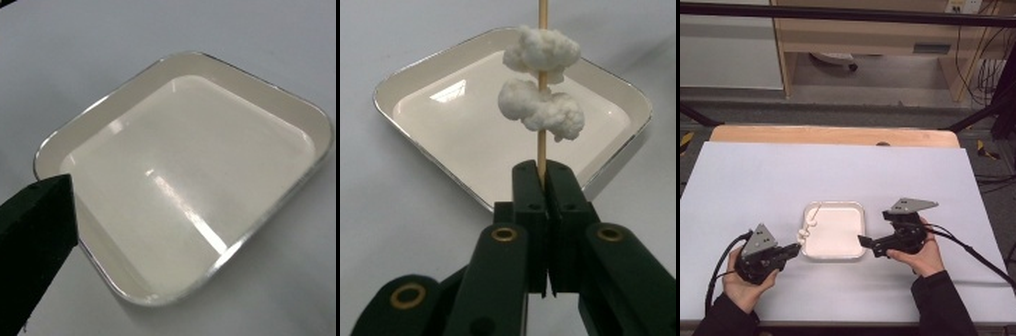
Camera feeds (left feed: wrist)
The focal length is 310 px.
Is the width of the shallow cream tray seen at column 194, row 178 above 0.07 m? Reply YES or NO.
YES
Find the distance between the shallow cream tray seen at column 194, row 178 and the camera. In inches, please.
7.5
